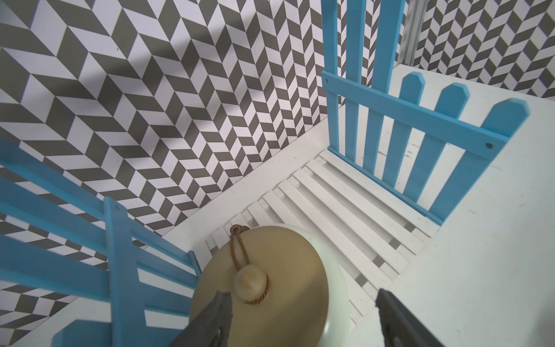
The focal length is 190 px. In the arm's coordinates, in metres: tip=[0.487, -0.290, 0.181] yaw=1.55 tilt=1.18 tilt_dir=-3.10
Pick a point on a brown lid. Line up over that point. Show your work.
Brown lid: at (286, 321)
Going straight down, the gripper lands at: (305, 312)
Error right in the picture ~ -0.012 m
Error up in the picture ~ -0.004 m
Picture right, in the arm's axes = (cos(yaw), sin(yaw)) = (cos(1.55), sin(1.55)) = (0.021, 1.000)
Picture up, in the arm's axes = (-sin(yaw), cos(yaw)) = (-1.000, 0.021)
Move = error right * picture right + error up * picture up = -0.012 * (0.021, 1.000) + (-0.004) * (-1.000, 0.021) = (0.004, -0.012) m
New position = tip + move = (0.487, -0.290) + (0.004, -0.012) = (0.491, -0.302) m
Length of the move = sqrt(0.004**2 + (-0.012)**2) = 0.013 m
Lined up before the move (within 0.02 m)? 0.013 < 0.02, so yes
